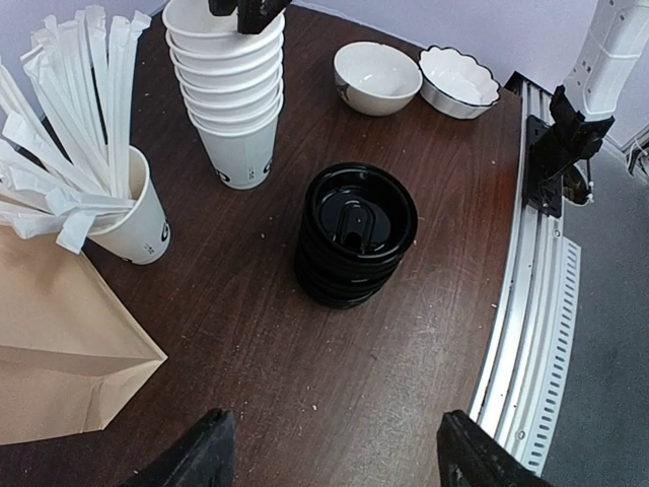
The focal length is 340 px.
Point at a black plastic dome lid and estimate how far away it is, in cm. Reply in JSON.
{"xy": [361, 212], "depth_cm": 27.4}
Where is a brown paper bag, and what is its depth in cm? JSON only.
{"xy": [77, 355], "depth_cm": 15.5}
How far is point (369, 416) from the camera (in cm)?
30.4
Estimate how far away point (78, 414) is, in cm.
20.7
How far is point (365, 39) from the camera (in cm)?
51.1
